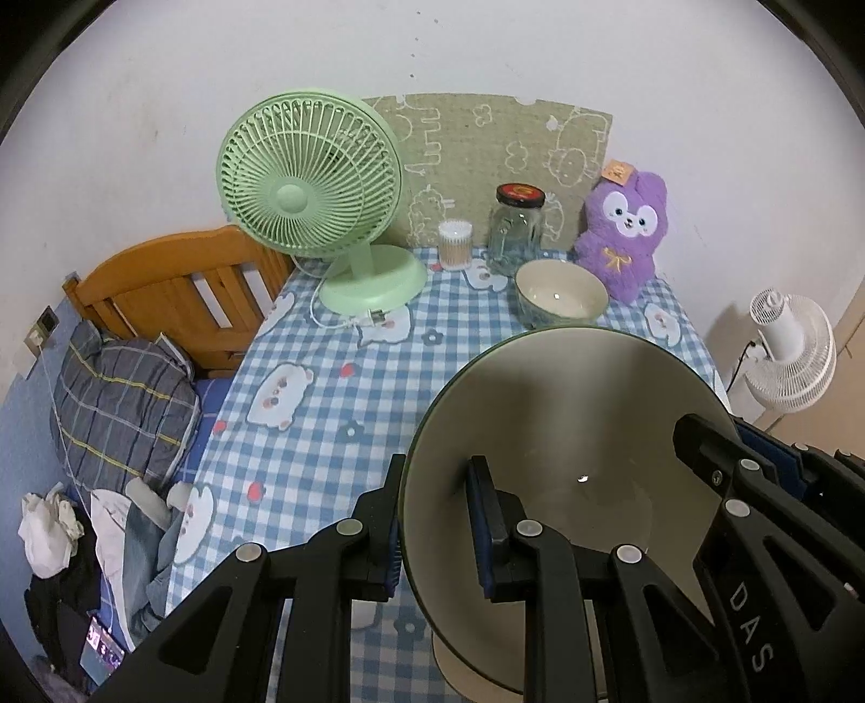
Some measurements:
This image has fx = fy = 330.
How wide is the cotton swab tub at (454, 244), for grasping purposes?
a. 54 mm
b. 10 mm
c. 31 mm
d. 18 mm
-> a
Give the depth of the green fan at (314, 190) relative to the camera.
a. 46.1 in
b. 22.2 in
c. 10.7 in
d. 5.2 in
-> c
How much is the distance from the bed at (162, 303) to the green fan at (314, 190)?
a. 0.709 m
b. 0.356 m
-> a
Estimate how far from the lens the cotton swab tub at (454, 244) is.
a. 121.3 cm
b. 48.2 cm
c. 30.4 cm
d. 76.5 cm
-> b
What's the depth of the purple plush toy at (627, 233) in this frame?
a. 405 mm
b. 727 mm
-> a
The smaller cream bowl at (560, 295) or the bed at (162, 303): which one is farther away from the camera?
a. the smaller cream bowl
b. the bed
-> b
